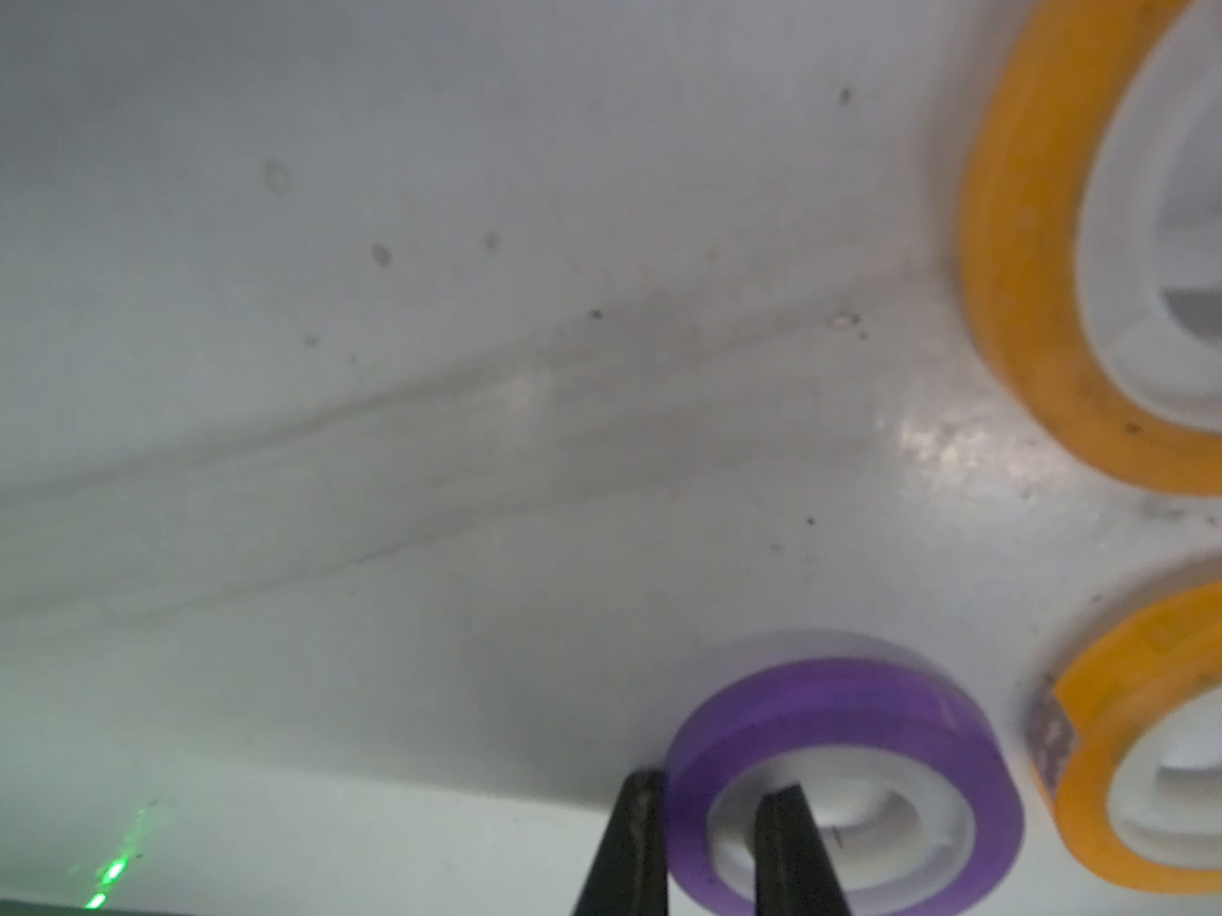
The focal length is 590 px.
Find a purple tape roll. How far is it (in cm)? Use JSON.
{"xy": [867, 731], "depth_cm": 7.6}
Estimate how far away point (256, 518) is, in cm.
7.0
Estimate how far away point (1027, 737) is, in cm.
8.8
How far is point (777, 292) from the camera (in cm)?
5.8
